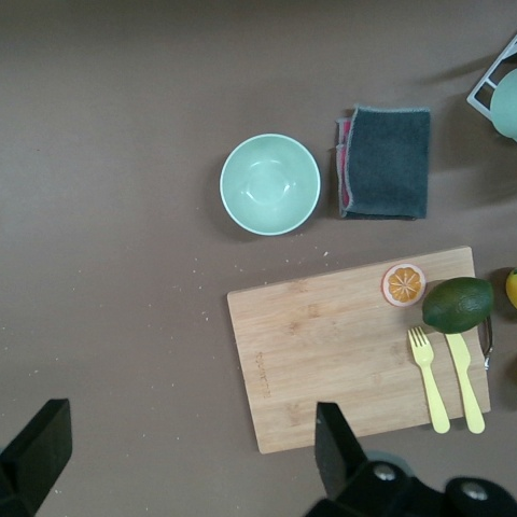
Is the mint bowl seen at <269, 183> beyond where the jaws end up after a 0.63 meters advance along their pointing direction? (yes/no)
no
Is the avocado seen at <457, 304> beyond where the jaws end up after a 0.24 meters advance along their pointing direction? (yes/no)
yes
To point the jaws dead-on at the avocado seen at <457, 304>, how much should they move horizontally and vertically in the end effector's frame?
Aligning the claw with the avocado seen at <457, 304> in the gripper frame takes 0.292 meters right and 0.031 meters down.
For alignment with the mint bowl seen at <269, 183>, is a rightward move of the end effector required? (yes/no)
yes
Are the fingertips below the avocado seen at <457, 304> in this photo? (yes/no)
Yes.
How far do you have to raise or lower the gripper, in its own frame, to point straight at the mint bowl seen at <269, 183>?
To line the gripper up with the mint bowl seen at <269, 183> in its own frame, it must move 0.114 meters up.
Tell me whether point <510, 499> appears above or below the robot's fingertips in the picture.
Point <510, 499> appears below the robot's fingertips in the picture.
